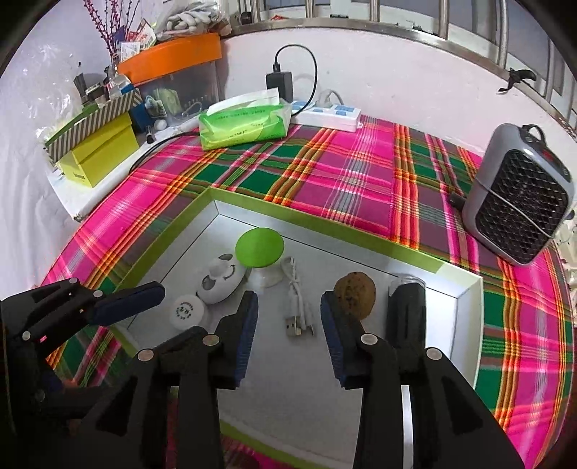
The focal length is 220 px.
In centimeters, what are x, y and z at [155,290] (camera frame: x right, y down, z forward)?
(-8.8, 3.2, 12.7)

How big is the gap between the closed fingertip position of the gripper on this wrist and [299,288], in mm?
19

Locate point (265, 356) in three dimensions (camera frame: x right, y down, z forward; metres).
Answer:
(-0.014, 0.075, 0.130)

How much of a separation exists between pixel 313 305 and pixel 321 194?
0.395 feet

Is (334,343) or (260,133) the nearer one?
(334,343)

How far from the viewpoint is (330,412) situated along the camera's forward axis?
0.344ft

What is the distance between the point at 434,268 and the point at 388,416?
124 millimetres

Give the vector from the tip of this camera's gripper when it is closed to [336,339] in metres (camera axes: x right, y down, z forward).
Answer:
(0.019, 0.004, -0.045)

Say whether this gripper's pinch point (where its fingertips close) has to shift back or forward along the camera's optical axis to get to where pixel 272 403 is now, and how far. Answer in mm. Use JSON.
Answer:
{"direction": "back", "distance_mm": 19}

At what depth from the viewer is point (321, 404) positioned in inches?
4.28

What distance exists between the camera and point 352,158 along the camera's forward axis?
272 mm

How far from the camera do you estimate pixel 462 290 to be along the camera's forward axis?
0.131 metres

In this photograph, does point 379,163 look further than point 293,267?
Yes

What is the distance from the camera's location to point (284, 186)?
233 mm

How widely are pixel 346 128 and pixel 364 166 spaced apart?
0.117 metres

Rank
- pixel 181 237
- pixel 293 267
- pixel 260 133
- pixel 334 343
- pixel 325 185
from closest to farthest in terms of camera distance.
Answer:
pixel 334 343
pixel 293 267
pixel 181 237
pixel 325 185
pixel 260 133

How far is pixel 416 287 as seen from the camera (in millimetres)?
129

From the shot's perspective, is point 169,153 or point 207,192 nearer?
point 207,192

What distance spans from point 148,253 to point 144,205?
0.134 metres

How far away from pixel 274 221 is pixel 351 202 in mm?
86

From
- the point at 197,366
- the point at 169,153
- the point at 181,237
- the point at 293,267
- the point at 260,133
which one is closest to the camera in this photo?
the point at 197,366

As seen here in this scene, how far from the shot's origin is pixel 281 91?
33.5 cm

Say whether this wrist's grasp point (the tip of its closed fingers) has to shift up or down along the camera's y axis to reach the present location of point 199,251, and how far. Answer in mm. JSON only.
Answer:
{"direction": "up", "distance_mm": 28}

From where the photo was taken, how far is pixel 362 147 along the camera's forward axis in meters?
0.296

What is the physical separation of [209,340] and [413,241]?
185 millimetres

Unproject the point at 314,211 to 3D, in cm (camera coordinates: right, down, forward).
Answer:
(2.6, -2.8, 20.7)

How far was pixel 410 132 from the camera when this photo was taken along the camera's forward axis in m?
0.345
